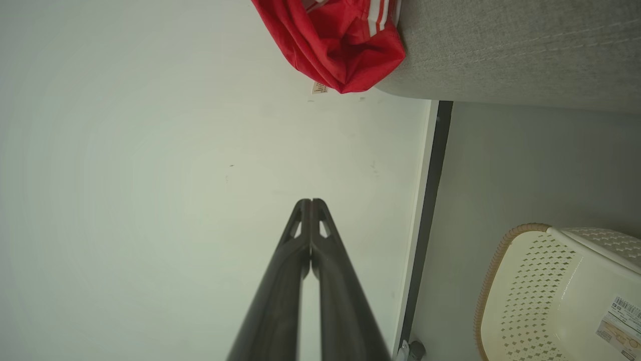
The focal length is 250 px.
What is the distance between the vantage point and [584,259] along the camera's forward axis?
369mm

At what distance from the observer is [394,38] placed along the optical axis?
24.0cm

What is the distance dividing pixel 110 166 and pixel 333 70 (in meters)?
0.635

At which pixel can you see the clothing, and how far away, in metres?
(335, 40), 0.237 metres

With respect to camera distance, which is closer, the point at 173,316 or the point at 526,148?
the point at 526,148

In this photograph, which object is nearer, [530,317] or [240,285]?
[530,317]

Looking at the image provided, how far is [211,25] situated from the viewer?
1.645ft

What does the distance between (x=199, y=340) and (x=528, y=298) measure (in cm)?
101.8

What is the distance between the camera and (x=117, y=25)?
47.4 centimetres

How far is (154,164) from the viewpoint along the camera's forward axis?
23.87 inches

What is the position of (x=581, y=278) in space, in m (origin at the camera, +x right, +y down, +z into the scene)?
(0.436, 0.129, 0.382)

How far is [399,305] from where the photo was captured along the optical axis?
93.8 centimetres

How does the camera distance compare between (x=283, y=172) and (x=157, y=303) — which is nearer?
(x=283, y=172)

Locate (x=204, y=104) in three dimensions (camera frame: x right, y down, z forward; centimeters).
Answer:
(-27.7, -22.8, 56.7)

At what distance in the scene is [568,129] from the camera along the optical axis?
0.387 meters

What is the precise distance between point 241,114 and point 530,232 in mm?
611

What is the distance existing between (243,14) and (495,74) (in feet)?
1.735

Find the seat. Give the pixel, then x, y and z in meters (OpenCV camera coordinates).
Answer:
(516,55), at (0.129, -0.096, 0.154)

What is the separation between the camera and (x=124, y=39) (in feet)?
1.597
